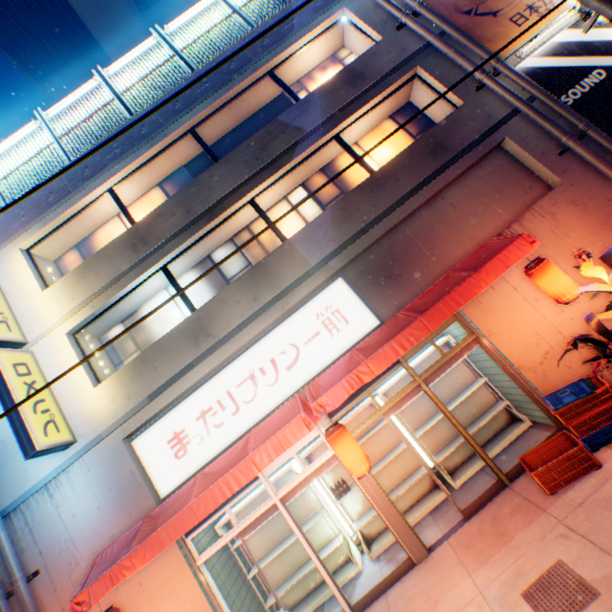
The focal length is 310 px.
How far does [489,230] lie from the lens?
23.3ft

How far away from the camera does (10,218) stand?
335 inches

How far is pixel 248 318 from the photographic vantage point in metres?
7.01

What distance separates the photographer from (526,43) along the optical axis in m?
7.75

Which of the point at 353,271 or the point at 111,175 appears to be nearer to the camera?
the point at 353,271

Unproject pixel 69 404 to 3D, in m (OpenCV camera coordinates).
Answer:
(-5.45, 2.26, 7.05)

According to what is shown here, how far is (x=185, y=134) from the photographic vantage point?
28.4 ft

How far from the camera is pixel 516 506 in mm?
5199

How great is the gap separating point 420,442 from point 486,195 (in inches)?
246

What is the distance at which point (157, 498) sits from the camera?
21.1 feet

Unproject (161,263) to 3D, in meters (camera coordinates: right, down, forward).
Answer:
(-3.63, -1.07, 7.68)

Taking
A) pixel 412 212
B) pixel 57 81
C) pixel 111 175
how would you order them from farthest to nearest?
pixel 57 81
pixel 111 175
pixel 412 212

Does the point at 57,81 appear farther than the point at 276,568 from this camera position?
Yes

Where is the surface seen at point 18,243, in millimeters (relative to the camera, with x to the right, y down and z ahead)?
(-7740, -1687, 8242)

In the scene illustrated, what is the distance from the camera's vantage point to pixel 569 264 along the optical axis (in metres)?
6.46

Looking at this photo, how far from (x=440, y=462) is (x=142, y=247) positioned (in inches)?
362

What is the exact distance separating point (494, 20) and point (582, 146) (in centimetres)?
422

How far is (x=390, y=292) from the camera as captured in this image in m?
7.05

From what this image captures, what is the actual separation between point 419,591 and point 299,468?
3.44 m

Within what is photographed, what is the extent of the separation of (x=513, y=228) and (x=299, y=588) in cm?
973

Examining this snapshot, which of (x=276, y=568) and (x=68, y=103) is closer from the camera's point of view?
(x=276, y=568)

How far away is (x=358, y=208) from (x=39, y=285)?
831 cm

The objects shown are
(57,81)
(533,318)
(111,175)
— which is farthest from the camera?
(57,81)
